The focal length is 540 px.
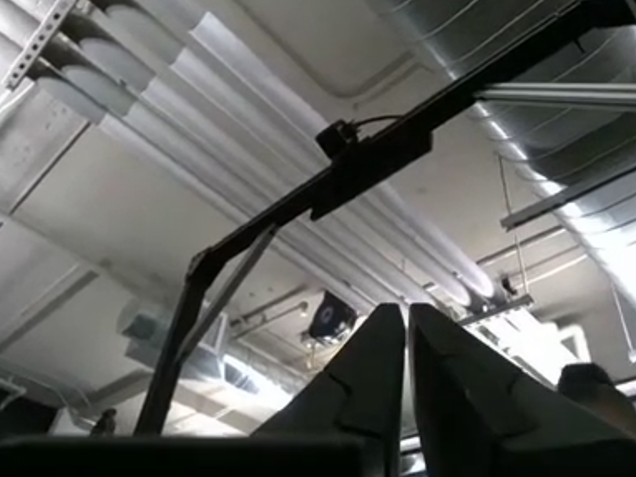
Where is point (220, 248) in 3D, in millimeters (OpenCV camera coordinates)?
(-172, 18, 977)

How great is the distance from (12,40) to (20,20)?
7.2 cm

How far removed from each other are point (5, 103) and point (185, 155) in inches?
35.80

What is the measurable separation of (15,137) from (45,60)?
2.930 ft

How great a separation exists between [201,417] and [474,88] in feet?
10.801

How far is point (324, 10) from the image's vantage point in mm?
1728

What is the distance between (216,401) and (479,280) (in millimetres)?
2053

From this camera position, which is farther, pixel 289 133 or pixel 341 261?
pixel 341 261

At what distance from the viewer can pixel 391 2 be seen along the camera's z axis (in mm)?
1331

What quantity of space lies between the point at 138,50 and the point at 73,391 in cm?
302.4

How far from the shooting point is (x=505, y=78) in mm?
645

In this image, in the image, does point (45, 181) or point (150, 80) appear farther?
point (45, 181)

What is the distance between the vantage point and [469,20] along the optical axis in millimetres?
1310

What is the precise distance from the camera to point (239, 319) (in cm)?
299.1

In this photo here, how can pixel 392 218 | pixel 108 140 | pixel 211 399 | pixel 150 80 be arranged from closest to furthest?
pixel 150 80 → pixel 392 218 → pixel 108 140 → pixel 211 399

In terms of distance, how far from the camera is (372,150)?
2.446 feet

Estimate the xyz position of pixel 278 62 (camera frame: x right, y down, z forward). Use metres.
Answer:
(-0.135, -0.611, 1.881)

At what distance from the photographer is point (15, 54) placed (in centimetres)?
158.3

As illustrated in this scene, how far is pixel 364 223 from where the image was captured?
184.8 centimetres

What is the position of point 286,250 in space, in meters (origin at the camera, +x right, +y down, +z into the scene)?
(-0.111, 0.043, 1.993)

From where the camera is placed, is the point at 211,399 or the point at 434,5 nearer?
the point at 434,5

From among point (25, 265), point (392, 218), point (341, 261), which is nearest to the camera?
point (392, 218)

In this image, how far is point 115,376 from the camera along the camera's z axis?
11.862 feet
